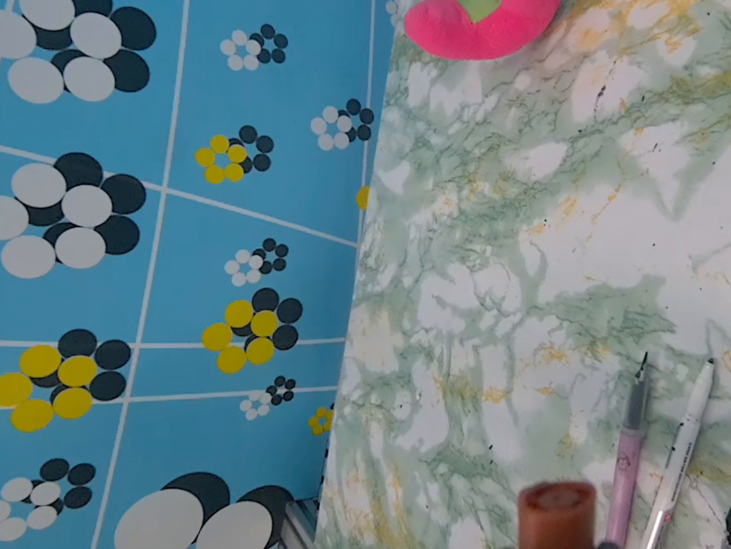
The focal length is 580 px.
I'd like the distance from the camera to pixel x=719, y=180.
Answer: 10.0in.
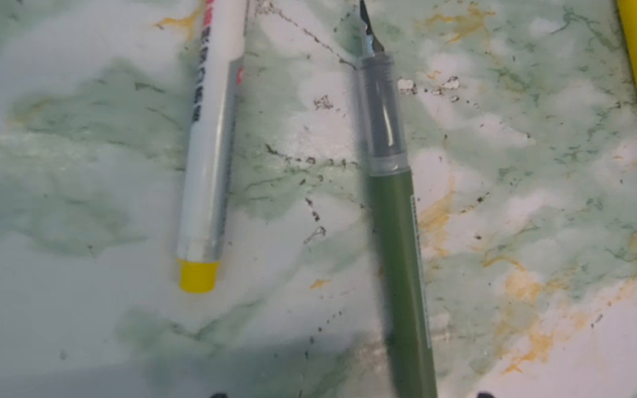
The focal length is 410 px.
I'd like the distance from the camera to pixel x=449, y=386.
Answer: 5.2in.
